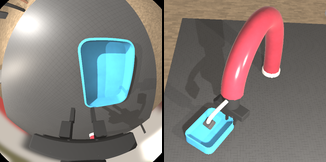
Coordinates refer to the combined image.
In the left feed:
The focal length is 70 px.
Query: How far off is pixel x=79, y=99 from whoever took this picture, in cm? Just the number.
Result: 21.5
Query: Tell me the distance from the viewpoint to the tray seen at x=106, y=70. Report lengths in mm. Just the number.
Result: 164
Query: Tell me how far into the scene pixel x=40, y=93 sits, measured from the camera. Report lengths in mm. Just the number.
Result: 209
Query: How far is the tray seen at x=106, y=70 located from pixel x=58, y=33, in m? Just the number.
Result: 0.151
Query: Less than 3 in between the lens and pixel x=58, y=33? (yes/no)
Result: no
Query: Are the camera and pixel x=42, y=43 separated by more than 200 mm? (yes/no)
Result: no
